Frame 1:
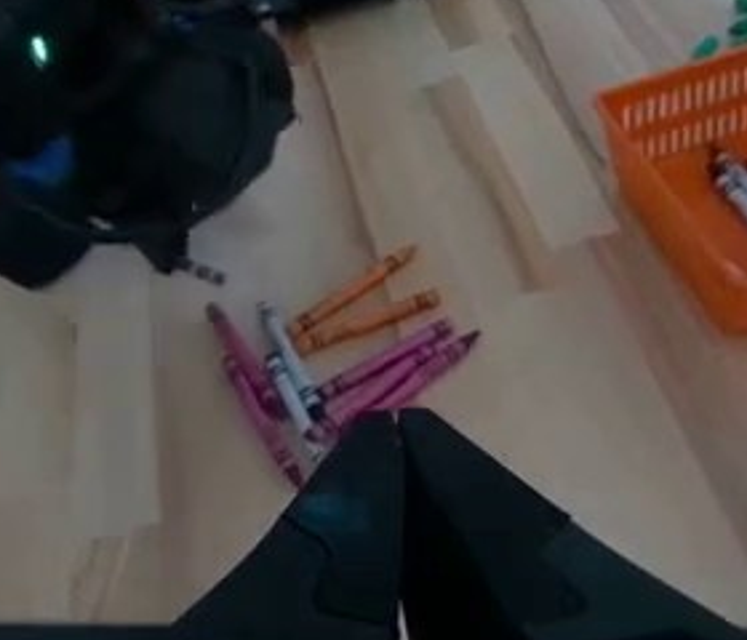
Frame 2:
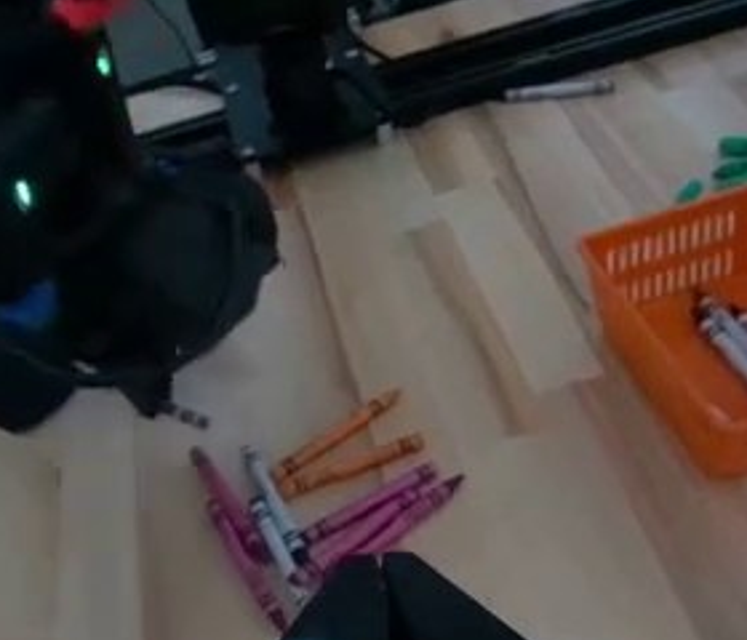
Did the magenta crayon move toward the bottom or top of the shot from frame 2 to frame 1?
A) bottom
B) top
B) top
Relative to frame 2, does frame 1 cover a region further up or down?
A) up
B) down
B) down
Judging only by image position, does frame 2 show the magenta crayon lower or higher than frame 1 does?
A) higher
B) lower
B) lower
